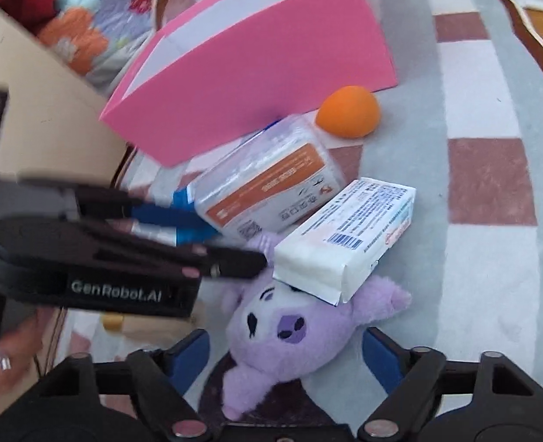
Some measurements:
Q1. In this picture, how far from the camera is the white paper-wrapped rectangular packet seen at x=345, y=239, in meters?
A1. 0.148 meters

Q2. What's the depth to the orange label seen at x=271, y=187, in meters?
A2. 0.201 meters

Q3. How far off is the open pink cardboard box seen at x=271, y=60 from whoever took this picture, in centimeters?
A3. 24.1 centimeters

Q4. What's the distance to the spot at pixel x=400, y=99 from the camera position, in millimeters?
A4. 239 millimeters

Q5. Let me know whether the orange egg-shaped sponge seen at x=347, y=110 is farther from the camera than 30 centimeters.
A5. No

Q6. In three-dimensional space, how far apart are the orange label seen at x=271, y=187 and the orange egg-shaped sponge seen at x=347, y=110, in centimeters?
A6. 8.0 centimeters

